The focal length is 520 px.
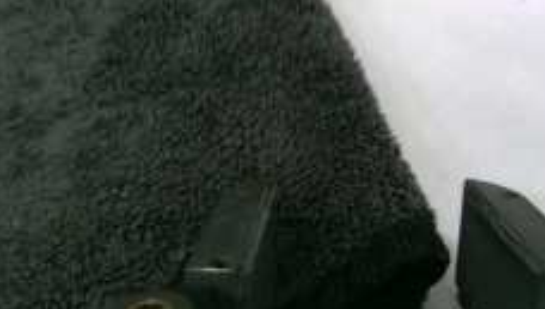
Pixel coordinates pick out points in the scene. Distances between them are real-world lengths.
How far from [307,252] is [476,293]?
0.03 metres

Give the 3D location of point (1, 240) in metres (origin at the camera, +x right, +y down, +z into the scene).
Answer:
(-0.056, 0.018, 0.113)

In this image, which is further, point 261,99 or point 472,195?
point 261,99

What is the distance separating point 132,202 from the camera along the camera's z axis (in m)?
0.11

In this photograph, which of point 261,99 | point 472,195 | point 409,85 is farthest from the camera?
point 409,85

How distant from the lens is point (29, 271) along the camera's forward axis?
0.346 ft

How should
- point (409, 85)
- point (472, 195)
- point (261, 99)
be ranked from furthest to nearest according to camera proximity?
1. point (409, 85)
2. point (261, 99)
3. point (472, 195)

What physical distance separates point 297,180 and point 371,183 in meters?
0.01

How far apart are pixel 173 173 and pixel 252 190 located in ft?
0.08

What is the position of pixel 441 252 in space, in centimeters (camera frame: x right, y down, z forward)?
(2.9, 1.7, 8.6)

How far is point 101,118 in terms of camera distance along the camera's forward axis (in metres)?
0.13

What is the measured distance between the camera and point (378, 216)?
0.299 feet

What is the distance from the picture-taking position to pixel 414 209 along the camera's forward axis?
9.0cm

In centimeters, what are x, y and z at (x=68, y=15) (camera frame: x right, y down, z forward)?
(-5.8, -4.0, 15.8)

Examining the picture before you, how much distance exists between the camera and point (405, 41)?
0.15m

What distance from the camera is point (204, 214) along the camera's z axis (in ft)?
0.34

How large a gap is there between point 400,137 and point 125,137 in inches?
2.64

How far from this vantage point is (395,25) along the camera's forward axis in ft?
0.50

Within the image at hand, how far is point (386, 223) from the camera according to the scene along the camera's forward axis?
0.09 m

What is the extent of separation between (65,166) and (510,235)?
9.5cm

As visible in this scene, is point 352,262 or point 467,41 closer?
point 352,262

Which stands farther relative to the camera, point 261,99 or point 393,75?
point 393,75

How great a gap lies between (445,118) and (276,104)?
0.05 meters
